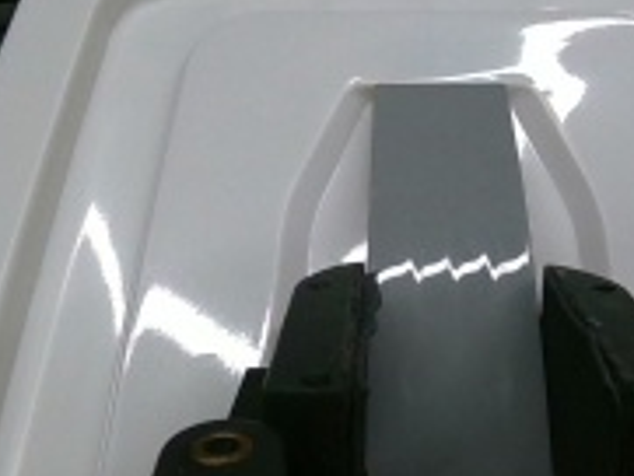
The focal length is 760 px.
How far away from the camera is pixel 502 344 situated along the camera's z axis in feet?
0.364

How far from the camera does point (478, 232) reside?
0.132 metres

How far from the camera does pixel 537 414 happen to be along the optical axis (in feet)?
0.328

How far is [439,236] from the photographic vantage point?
13.2cm
